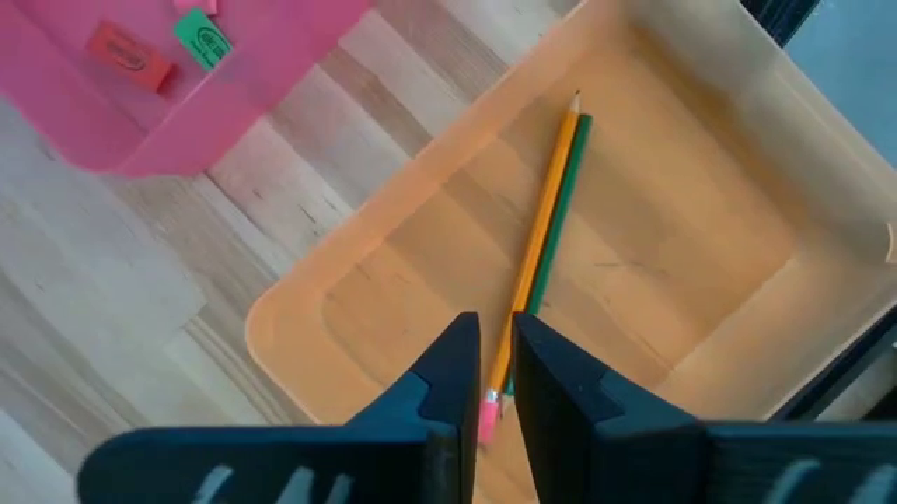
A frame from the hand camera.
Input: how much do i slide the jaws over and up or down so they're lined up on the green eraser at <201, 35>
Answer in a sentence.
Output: To face the green eraser at <201, 35> head-on, the hand should translate 15.2 centimeters to the left and 8.1 centimeters up.
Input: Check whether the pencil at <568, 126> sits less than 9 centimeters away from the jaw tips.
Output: Nope
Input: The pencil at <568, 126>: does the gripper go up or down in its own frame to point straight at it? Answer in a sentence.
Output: To aim directly at the pencil at <568, 126>, the end effector must shift, in its own frame, up.
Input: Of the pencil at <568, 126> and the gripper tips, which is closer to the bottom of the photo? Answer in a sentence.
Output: The gripper tips are closer to the bottom edge than the pencil at <568, 126>.
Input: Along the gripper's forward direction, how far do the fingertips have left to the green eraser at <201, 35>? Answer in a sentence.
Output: To be level with the green eraser at <201, 35>, the gripper must still advance 17.8 centimeters.
